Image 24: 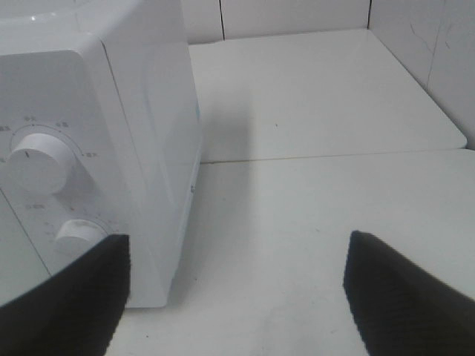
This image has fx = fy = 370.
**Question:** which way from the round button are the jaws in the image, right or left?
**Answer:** right

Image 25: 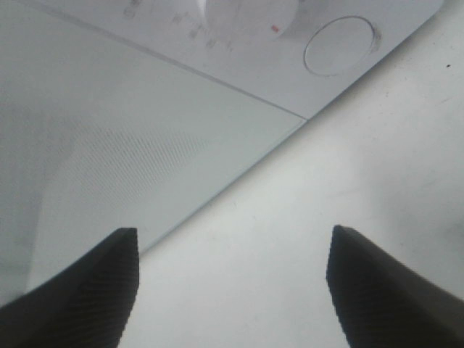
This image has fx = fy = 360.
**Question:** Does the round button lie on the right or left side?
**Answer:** right

